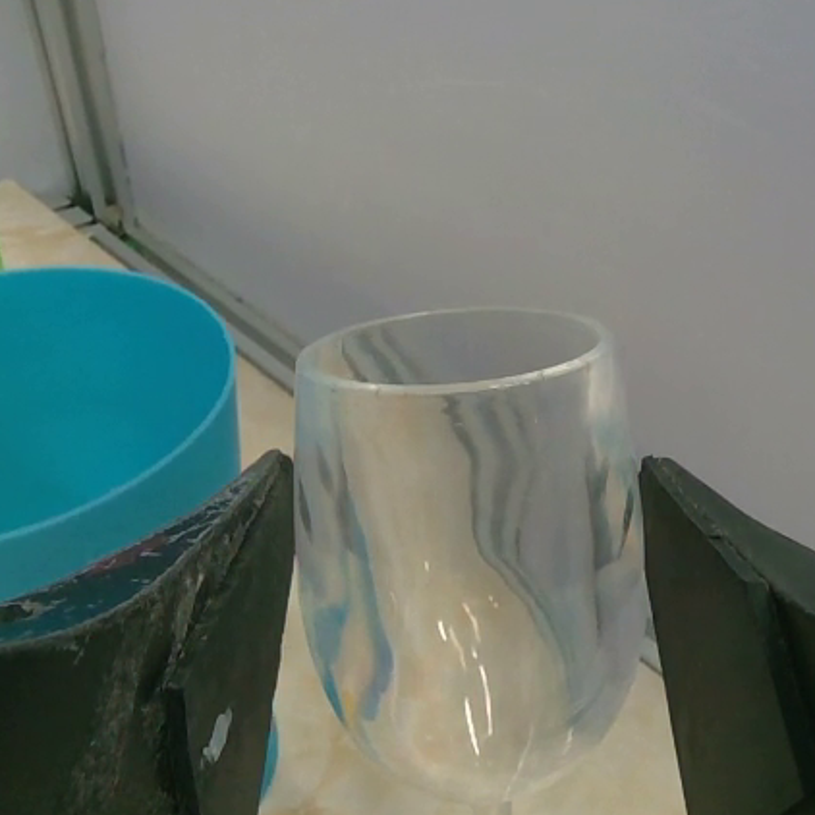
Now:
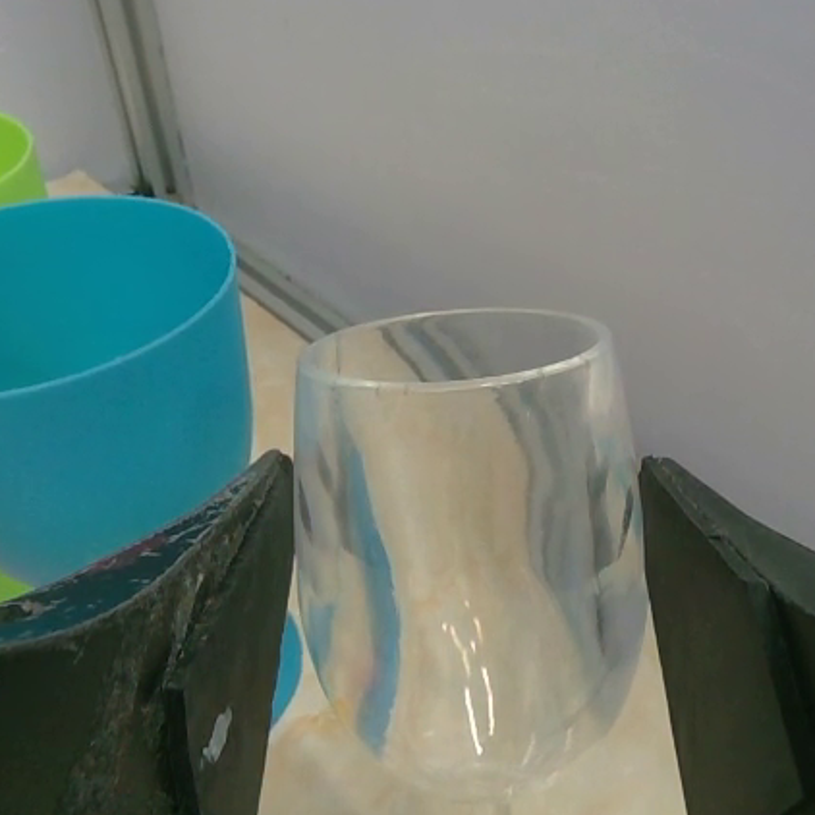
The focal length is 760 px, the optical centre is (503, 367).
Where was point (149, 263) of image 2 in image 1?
[127, 342]
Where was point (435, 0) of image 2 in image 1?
[416, 33]
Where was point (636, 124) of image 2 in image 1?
[629, 177]
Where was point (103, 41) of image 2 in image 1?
[38, 43]
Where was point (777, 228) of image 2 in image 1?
[772, 292]
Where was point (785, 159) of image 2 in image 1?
[784, 224]
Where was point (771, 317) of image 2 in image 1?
[761, 377]
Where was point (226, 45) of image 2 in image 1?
[178, 56]
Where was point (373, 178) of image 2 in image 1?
[339, 207]
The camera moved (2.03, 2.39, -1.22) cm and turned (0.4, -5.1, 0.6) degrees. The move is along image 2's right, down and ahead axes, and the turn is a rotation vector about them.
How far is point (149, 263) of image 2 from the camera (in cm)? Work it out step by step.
Same point in image 1: (127, 342)
Lens distortion: small
With the camera's turn undone = (127, 342) rotated by (-0.4, 5.1, -0.6) degrees = (208, 352)
Shift in y = 352 - 263 = 89 px
Pixels from centre = 352 - 367 = -15 px
Depth = (focal length * move down - pixels from centre * move ahead) / shift = (760 * 2.39 - (-15) * (-1.22)) / 89 = (1816.4 - 18.3) / 89 = 1798.1 / 89 = 20.2 cm
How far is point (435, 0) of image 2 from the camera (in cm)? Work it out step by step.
Same point in image 1: (416, 33)
Lens distortion: small
With the camera's turn undone = (416, 33) rotated by (-0.4, 5.1, -0.6) degrees = (481, 42)
Shift in x = 481 - 435 = 46 px
Pixels from centre = 481 - 503 = -22 px
Depth = (focal length * move right - pixels from centre * move ahead) / shift = (760 * 2.03 - (-22) * (-1.22)) / 46 = (1542.8 - 26.84) / 46 = 1515.96 / 46 = 33.0 cm
